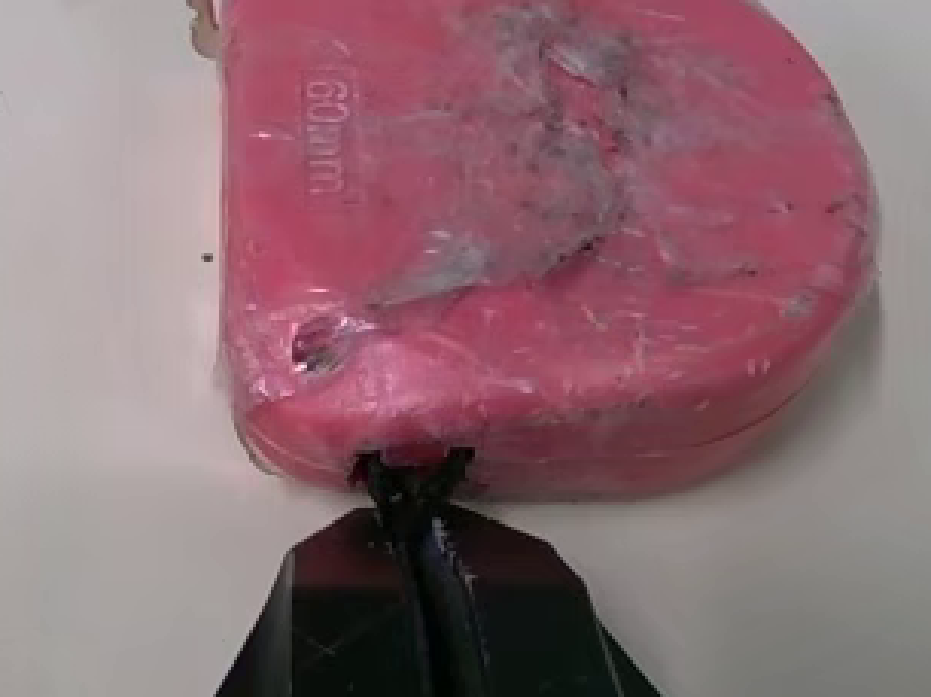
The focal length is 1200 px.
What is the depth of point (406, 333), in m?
0.094
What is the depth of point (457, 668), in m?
0.079
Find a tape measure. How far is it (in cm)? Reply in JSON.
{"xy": [543, 211], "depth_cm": 9.9}
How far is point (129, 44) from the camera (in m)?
0.129
